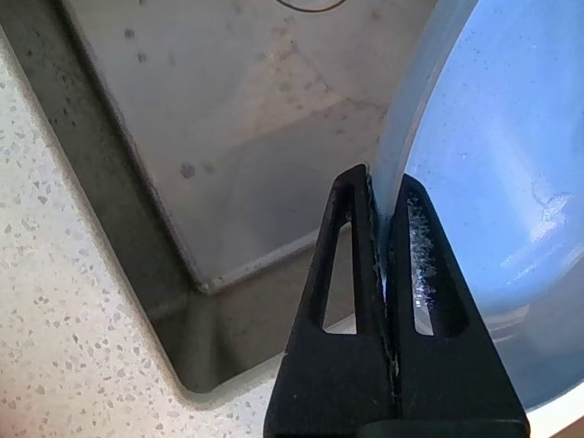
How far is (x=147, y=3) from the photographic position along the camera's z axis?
0.469 m

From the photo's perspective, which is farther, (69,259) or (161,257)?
(161,257)

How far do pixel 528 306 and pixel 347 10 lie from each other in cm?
40.6

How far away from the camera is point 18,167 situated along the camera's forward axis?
25.3cm

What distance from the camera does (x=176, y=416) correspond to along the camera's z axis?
279mm

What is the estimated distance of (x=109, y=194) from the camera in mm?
420

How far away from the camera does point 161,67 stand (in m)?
0.473

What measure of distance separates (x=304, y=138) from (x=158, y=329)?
271 millimetres

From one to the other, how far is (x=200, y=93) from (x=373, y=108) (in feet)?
0.584

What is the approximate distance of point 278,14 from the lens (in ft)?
1.636

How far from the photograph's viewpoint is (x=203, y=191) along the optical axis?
0.484 metres

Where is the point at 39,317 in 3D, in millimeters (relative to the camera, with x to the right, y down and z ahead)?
(-128, 50, 261)

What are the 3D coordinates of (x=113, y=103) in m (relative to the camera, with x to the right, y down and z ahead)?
(-0.162, -0.106, 0.461)

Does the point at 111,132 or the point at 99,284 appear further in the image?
the point at 111,132

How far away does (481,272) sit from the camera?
7.14 inches

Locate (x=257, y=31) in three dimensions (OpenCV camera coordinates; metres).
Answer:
(-0.034, -0.188, 0.494)

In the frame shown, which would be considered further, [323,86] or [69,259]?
[323,86]

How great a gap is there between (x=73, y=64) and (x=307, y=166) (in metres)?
0.232

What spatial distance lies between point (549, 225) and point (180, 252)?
0.354 m

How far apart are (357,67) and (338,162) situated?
10.4 centimetres

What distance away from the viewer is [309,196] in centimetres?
50.4
